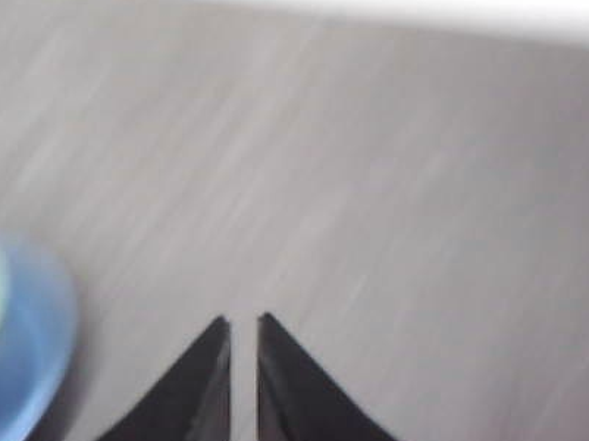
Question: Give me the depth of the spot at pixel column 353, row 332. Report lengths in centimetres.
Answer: 44.0

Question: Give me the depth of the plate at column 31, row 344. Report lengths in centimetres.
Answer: 41.1

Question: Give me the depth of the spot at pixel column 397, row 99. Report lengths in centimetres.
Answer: 62.7

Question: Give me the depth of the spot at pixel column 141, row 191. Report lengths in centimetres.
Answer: 53.2

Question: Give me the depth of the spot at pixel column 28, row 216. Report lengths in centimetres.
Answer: 50.9

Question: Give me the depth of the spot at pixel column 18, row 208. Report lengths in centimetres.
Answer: 51.5

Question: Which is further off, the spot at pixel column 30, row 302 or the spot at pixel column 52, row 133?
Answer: spot at pixel column 52, row 133

